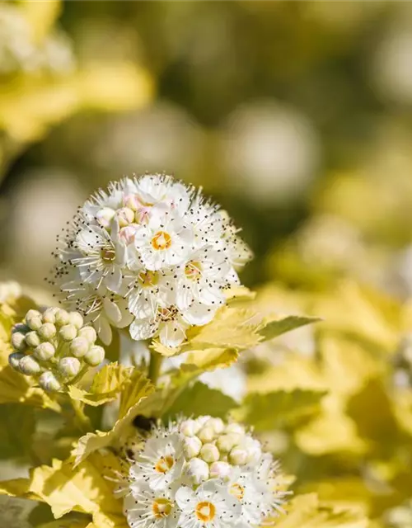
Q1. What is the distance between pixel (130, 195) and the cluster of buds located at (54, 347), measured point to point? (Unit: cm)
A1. around 3.7 centimeters

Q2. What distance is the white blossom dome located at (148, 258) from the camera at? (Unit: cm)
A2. around 25.6 centimeters

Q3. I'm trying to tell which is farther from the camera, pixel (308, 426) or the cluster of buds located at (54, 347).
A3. pixel (308, 426)

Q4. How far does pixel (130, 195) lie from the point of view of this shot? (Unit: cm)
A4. around 26.6 centimeters

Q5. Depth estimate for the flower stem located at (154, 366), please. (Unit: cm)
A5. around 27.6 centimeters

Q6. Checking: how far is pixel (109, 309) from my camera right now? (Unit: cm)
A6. around 26.1 centimeters

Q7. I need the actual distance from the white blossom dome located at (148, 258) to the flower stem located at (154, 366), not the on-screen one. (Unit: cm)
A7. around 3.1 centimeters

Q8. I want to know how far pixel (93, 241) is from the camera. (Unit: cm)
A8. around 26.4 centimeters

